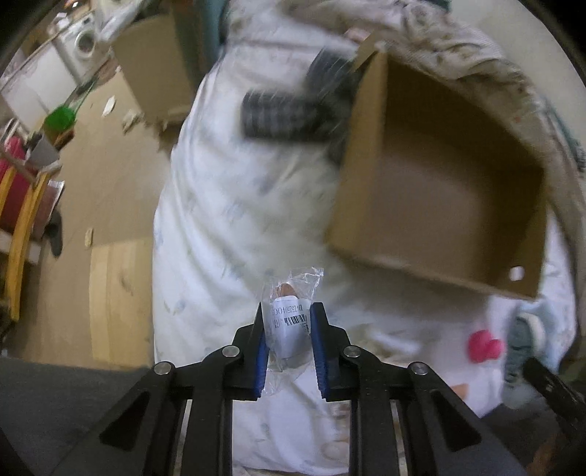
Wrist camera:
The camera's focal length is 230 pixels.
Measured from the camera, the farther of the dark checked cloth near (x=286, y=113) and the wooden floor near (x=102, y=204) is the wooden floor.
Relative to the camera, the spot at (x=265, y=341) sits at a depth of 0.093 metres.
The spot at (x=119, y=296) sits deeper in the scene than the spot at (x=187, y=266), by 0.274 metres.
Of the spot at (x=373, y=373) and the spot at (x=134, y=110), the one farther from the camera is the spot at (x=134, y=110).
Measured from the camera, the spot at (x=475, y=273) is 0.238 metres away.
From where the picture was taken, the spot at (x=277, y=246) is about 0.223 metres away.
